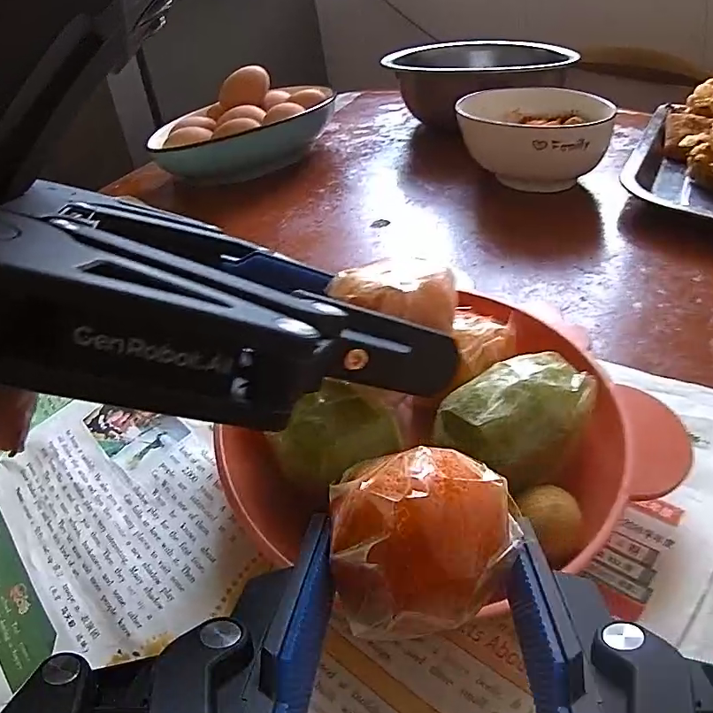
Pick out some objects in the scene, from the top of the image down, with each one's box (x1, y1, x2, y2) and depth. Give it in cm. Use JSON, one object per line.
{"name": "brown egg", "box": [218, 65, 271, 111], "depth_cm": 43.9}
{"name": "white ceramic bowl", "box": [456, 87, 617, 193], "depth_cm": 32.2}
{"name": "brown egg", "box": [162, 125, 213, 150], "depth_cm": 41.7}
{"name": "orange plastic bowl", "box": [214, 291, 692, 572], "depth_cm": 16.3}

